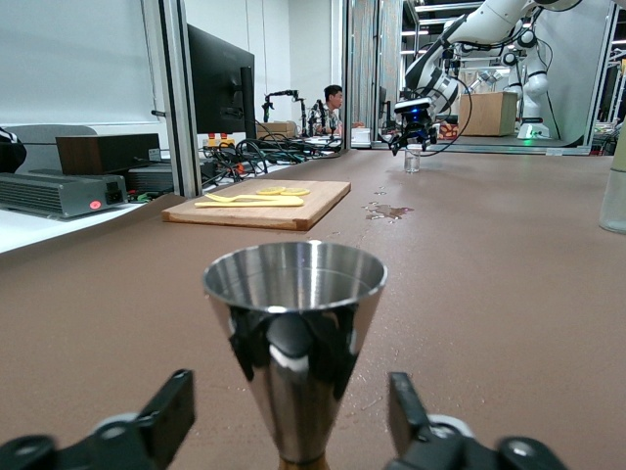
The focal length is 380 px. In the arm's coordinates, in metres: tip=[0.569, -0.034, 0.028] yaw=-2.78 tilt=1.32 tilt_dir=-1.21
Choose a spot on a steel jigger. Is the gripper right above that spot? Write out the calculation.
Steel jigger: at (293, 334)
Going straight down, the gripper lands at: (297, 457)
Offset right in the image ~ 0.006 m
Offset up in the image ~ -0.060 m, ignoring height (the point only appears above the landing spot because of the viewpoint)
Image right, in the arm's axes = (cos(yaw), sin(yaw)) = (cos(-2.78), sin(-2.78)) = (-0.935, -0.354)
Image up, in the arm's axes = (-sin(yaw), cos(yaw)) = (0.354, -0.935)
Move = offset right * image right + offset up * image up = 0.006 * (-0.935, -0.354) + (-0.060) * (0.354, -0.935) = (-0.027, 0.054) m
Goal = tip + move = (0.569, -0.034) + (-0.027, 0.054) = (0.542, 0.020) m
Distance to move = sqrt((-0.027)**2 + 0.054**2) = 0.060 m
Lined up (within 0.02 m)? 0.060 >= 0.02, so no
